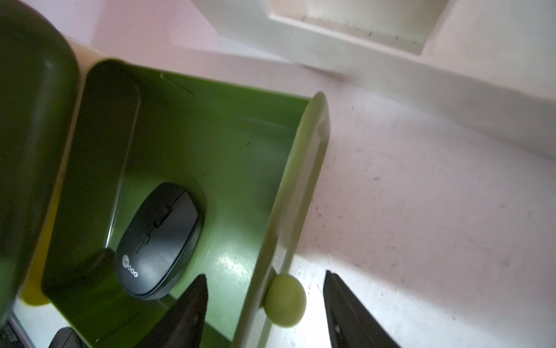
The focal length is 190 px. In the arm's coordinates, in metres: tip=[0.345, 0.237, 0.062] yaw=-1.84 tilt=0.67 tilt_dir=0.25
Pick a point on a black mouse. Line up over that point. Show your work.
Black mouse: pixel (161, 236)
Going straight down, the gripper lands at: (272, 282)
Error right in the picture ≈ -0.114 m
Error up in the picture ≈ 0.008 m
Picture right, in the arm's axes = (cos(yaw), sin(yaw)) = (cos(-1.84), sin(-1.84)) = (-0.266, -0.964)
Picture up, in the arm's axes = (-sin(yaw), cos(yaw)) = (0.964, -0.266)
Move = error right × picture right + error up × picture up = -0.114 × (-0.266, -0.964) + 0.008 × (0.964, -0.266) = (0.038, 0.108) m
Goal = tip + move = (0.345, 0.237) + (0.038, 0.108) = (0.383, 0.345) m
Length of the move = √(0.038² + 0.108²) = 0.114 m
Lined up before moving (within 0.02 m)? 0.114 ≥ 0.02, so no
